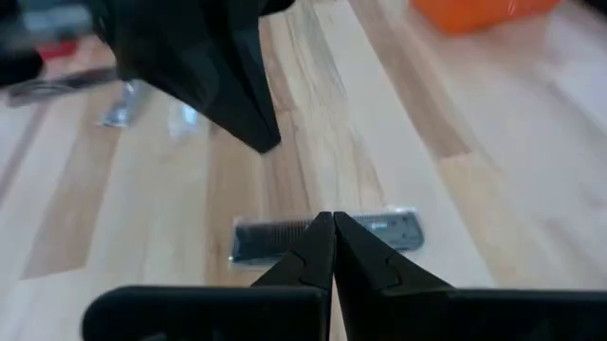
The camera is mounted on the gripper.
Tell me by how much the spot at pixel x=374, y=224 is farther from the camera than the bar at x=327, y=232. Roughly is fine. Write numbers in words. twelve centimetres
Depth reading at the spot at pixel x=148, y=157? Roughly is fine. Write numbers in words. twenty-seven centimetres
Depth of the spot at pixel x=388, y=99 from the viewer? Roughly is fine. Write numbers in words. twenty-eight centimetres
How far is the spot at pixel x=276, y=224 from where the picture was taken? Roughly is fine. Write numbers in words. twenty-two centimetres
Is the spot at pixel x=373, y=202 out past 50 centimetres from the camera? no
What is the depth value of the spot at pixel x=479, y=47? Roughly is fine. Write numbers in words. thirty centimetres
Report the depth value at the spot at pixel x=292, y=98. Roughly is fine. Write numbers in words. twenty-nine centimetres
